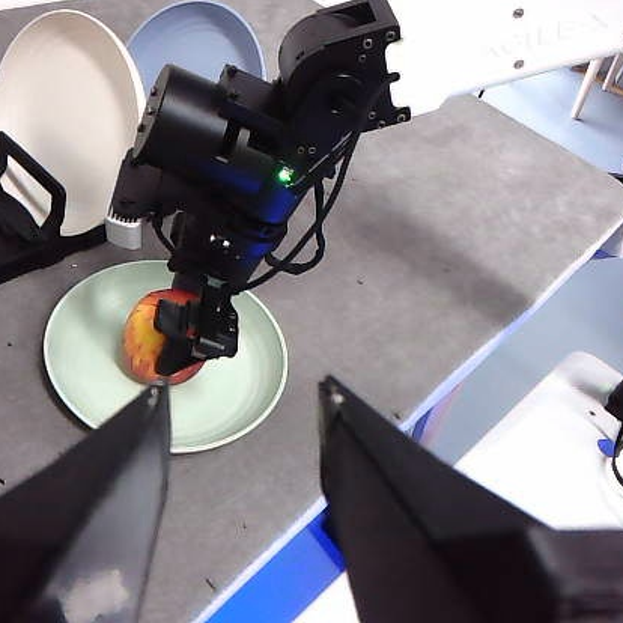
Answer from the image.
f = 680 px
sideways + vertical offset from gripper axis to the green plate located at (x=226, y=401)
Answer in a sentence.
Move the gripper 1.7 centimeters to the left and 22.9 centimeters down.

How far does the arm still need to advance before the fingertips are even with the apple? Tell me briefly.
Approx. 35.2 centimeters.

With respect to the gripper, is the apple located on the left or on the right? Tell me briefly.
Left, I think.

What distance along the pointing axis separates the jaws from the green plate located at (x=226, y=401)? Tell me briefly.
About 37.6 centimeters along the axis.

